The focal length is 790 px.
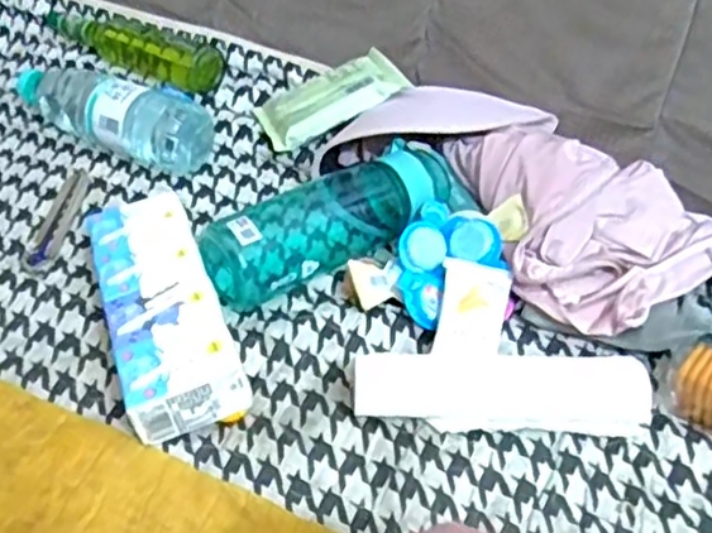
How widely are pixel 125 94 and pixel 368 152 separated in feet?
0.729

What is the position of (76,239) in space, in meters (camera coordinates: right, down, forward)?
(-0.228, -0.022, 0.634)

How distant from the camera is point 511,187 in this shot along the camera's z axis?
63.0 centimetres

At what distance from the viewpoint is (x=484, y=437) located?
1.713 ft

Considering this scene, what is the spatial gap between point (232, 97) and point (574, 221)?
36.2 cm

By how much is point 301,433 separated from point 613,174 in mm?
322

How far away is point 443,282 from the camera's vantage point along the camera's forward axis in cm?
58.8

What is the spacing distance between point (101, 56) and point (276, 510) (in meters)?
0.581

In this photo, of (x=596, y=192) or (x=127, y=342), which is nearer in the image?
(x=127, y=342)

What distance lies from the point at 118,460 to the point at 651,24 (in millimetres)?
569

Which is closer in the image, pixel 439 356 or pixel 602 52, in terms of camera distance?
pixel 439 356

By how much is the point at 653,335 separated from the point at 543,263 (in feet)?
0.302

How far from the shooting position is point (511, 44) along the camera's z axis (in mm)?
745

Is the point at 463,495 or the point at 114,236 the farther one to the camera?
the point at 114,236

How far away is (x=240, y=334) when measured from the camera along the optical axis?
1.864ft

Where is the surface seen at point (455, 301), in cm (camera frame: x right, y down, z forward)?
(7.3, 2.5, 57.8)

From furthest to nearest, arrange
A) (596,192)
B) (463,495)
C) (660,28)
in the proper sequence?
(660,28), (596,192), (463,495)

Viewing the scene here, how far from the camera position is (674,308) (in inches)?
22.54

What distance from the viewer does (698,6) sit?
0.688 meters

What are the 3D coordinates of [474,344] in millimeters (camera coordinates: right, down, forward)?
(85, 56, 569)

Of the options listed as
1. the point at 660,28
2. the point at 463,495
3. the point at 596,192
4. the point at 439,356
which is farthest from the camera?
the point at 660,28

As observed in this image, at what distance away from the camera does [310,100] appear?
717 mm

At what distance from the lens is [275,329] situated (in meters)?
0.572
